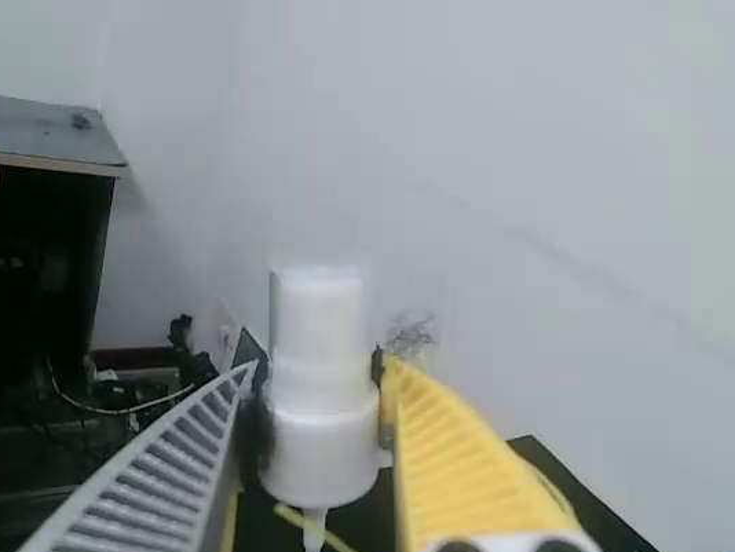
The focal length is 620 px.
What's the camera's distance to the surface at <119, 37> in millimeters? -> Roughly 1924 millimetres.
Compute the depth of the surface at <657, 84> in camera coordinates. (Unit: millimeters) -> Roughly 638 millimetres.
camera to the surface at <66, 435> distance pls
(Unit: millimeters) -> Roughly 1619 millimetres.
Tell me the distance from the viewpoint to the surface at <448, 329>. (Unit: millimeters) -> Roughly 901 millimetres.
